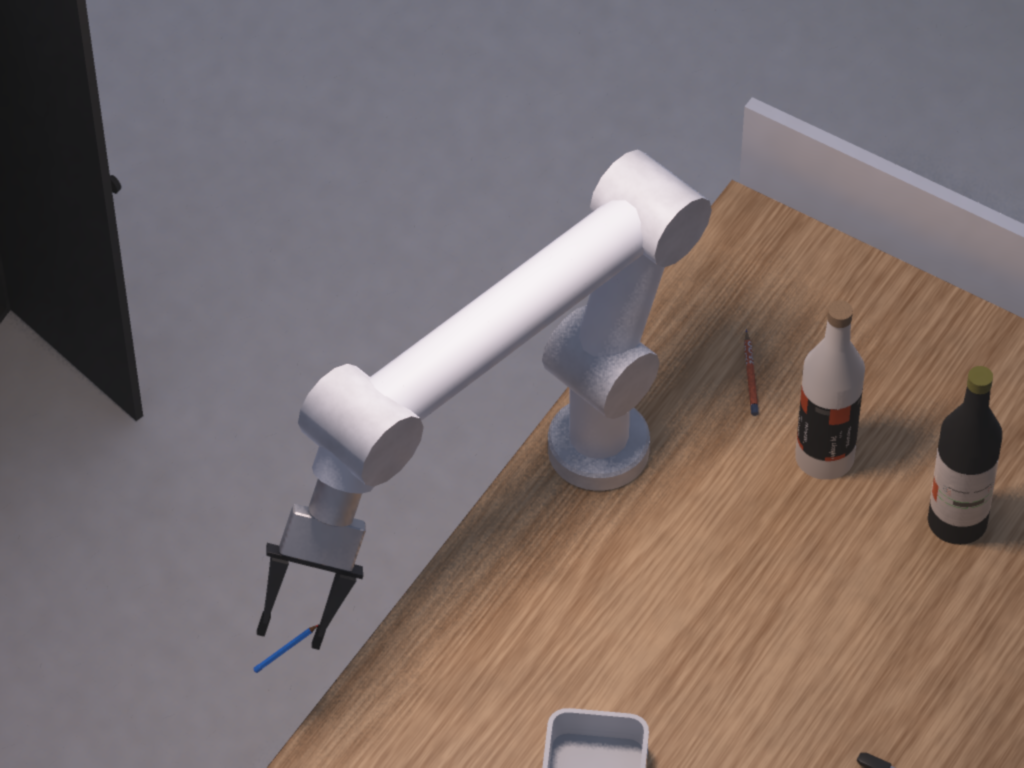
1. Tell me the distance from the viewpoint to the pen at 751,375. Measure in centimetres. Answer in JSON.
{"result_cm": 483}
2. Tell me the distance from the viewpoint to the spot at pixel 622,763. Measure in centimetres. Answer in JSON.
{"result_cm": 448}
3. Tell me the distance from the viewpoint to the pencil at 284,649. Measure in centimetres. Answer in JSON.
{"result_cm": 443}
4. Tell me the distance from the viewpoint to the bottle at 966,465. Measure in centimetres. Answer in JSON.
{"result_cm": 454}
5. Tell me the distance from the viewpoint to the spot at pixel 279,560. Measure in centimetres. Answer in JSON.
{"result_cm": 437}
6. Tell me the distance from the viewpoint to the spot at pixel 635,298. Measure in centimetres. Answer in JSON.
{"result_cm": 451}
